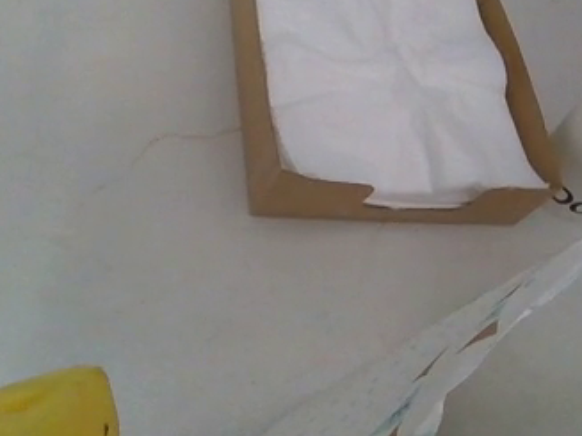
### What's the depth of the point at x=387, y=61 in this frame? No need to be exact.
19 in.

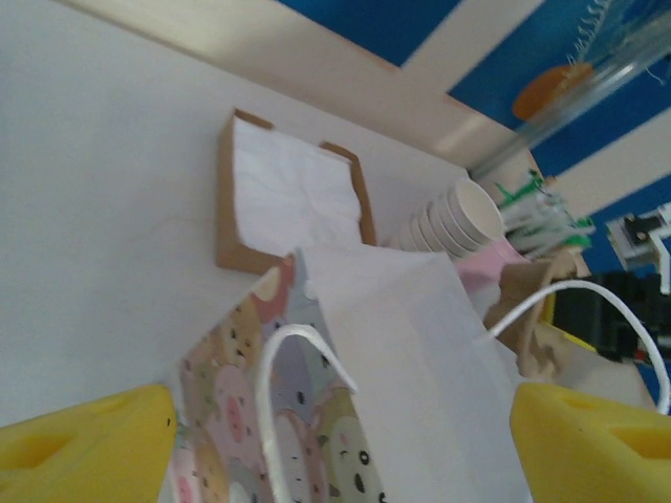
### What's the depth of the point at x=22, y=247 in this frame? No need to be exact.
14 in.

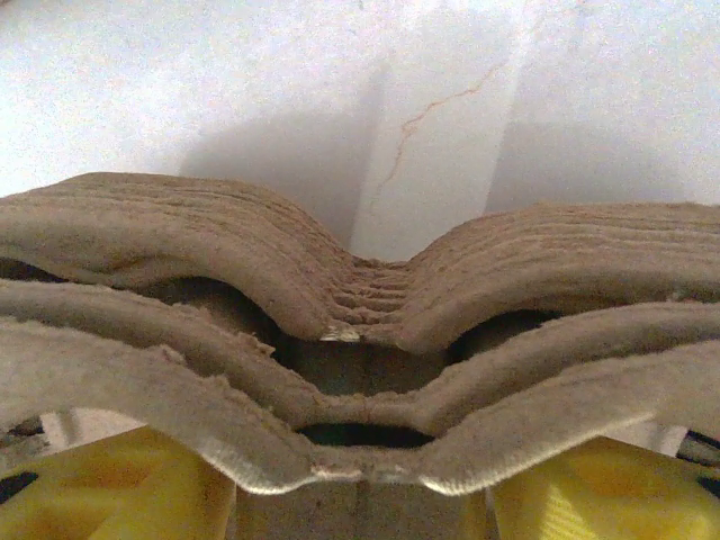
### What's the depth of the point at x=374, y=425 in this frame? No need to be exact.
3 in.

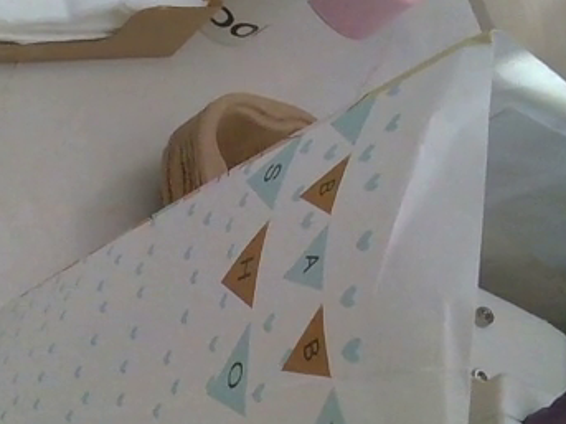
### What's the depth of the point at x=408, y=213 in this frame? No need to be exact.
4 in.

